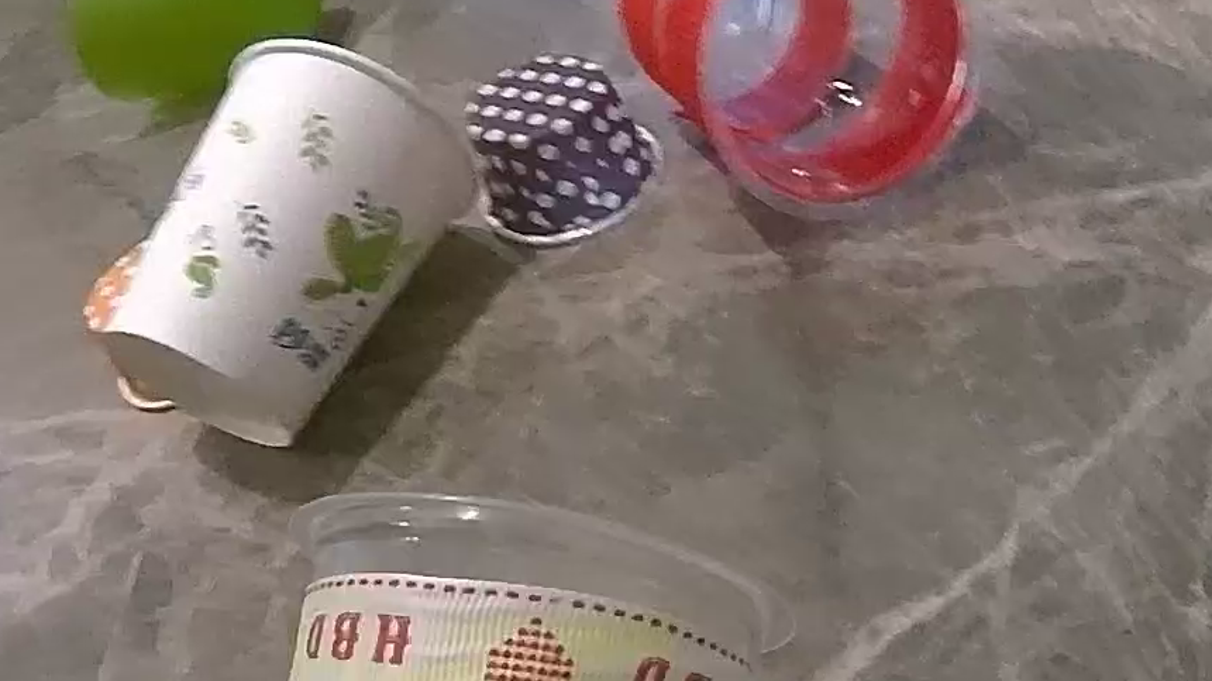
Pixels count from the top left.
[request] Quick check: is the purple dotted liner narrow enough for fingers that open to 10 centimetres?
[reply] Yes.
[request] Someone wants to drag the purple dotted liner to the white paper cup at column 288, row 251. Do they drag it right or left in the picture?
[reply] Left.
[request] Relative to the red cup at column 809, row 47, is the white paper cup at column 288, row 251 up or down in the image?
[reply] Down.
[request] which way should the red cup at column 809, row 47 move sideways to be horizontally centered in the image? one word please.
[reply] Left.
